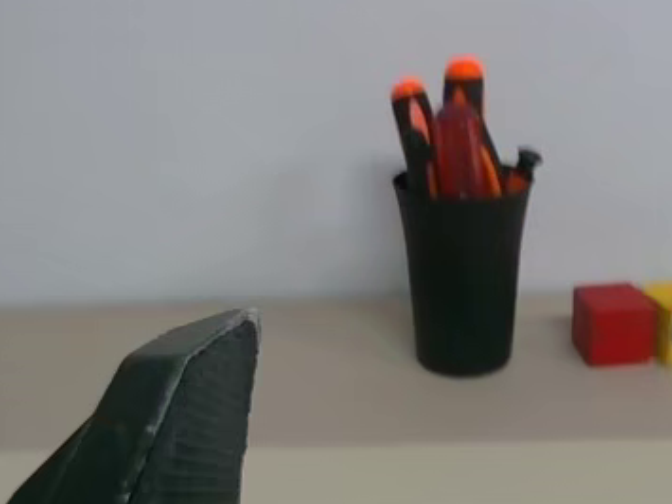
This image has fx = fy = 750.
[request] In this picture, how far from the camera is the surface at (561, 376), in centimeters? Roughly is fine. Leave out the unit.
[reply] 44
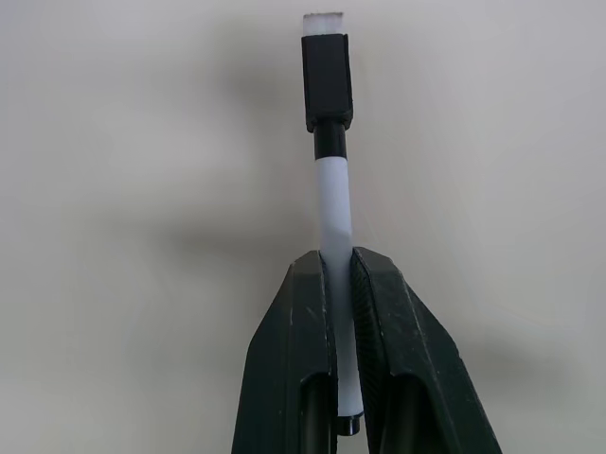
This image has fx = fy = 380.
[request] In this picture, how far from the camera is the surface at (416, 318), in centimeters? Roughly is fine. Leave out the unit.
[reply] 7
